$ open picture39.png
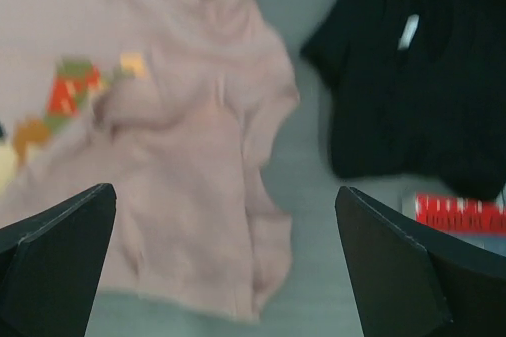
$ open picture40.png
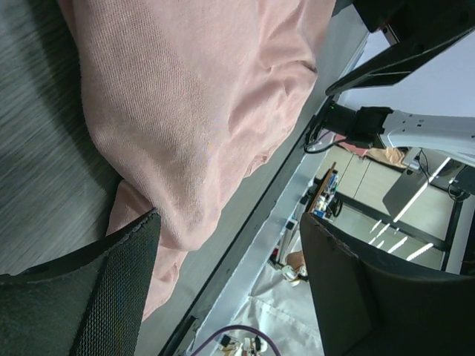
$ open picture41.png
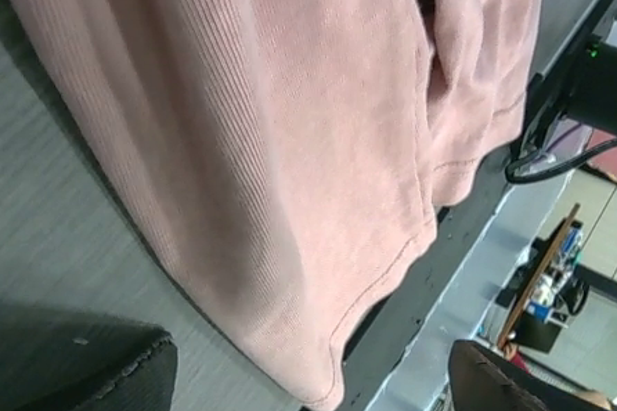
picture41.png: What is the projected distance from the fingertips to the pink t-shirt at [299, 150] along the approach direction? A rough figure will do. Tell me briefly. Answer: Roughly 35 mm ahead of the tips.
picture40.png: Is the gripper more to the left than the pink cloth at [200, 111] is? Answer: no
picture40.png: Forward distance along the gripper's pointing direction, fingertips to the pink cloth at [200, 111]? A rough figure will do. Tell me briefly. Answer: 31 mm ahead.
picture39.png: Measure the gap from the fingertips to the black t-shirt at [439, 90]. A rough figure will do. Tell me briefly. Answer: About 304 mm straight-line.
